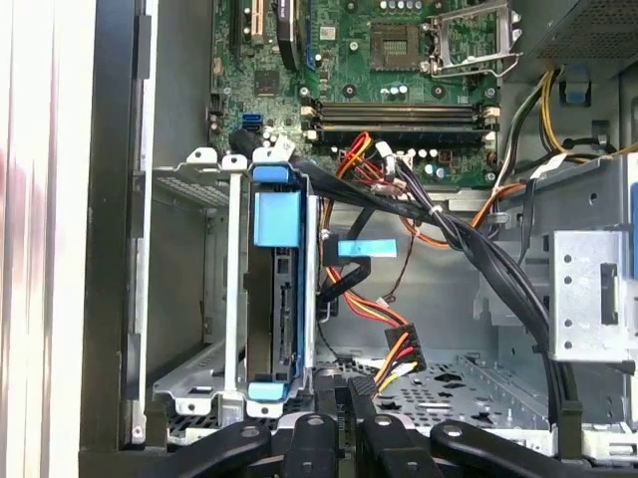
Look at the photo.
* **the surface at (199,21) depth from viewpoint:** 31.6 centimetres
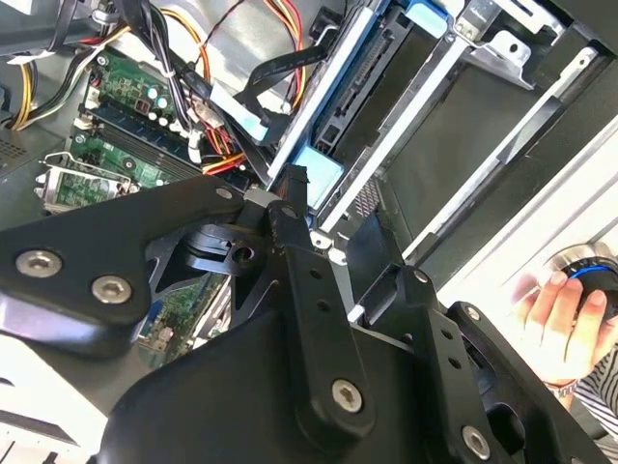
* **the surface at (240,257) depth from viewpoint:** 10.8 centimetres
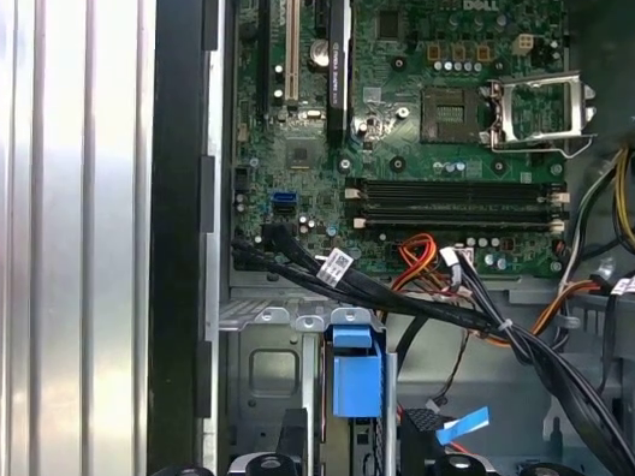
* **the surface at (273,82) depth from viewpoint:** 35.0 centimetres
